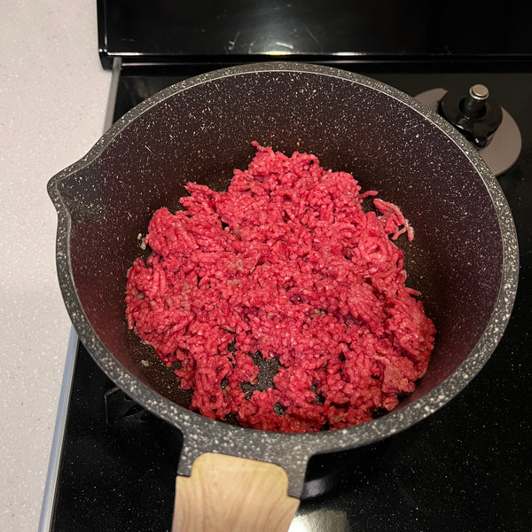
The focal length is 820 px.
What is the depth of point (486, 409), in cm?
37.9
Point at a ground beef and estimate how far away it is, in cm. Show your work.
Position in the image: (283, 297)
Edges: (147, 236), (426, 363)
Size in the image = √((426 - 147)² + (363 - 236)²) = 307 px
Actual size ≈ 14.4 cm
Distance = focal length · actual size / size in the image = 820 · 14.4 / 307 = 38.5 cm
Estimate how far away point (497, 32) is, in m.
0.470
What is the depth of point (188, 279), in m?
0.389
